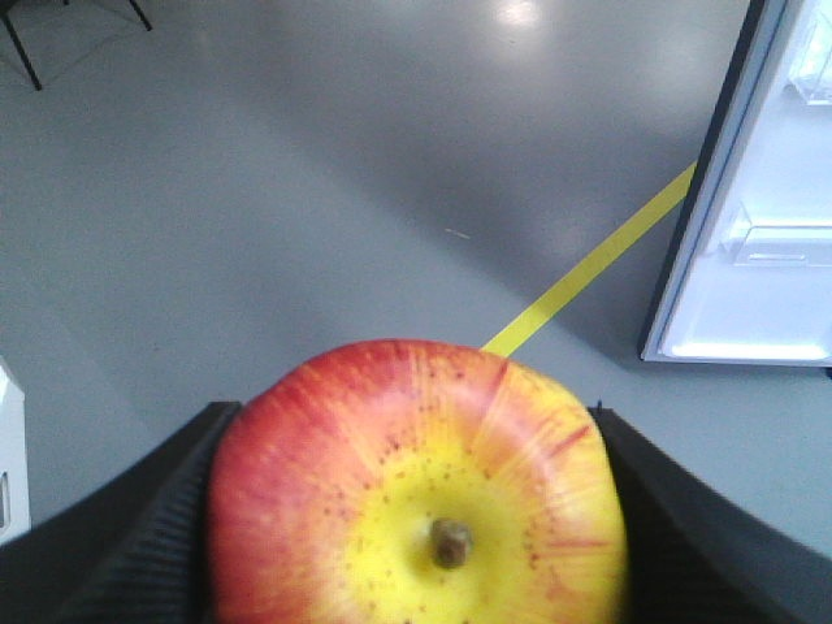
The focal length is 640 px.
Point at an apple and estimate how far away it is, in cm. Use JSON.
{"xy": [416, 482], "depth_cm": 9.5}
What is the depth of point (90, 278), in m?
1.58
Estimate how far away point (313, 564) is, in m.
0.09
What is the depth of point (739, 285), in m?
1.06
